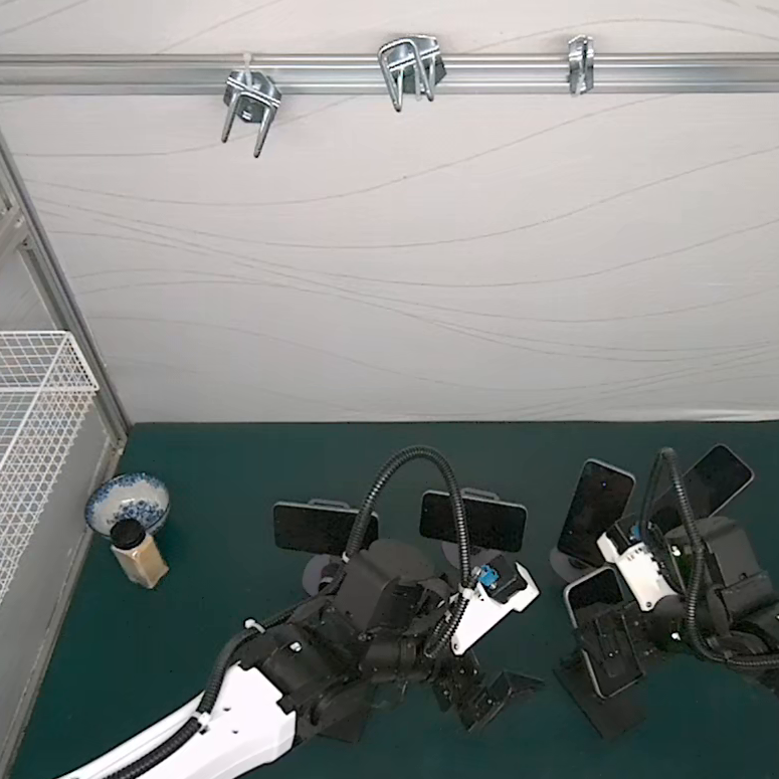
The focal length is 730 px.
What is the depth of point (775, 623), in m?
0.586
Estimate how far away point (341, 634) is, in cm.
59.4
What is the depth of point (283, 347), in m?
1.137
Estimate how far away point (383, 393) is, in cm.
122.5
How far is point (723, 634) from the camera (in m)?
0.616
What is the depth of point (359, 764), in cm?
89.3
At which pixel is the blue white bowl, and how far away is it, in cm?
(141, 497), 111.0 cm
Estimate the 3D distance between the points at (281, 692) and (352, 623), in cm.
7.9
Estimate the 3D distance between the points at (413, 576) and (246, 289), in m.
0.650
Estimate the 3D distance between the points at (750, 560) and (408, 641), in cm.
30.6
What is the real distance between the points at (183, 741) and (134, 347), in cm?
82.1
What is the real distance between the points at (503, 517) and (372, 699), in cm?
29.5
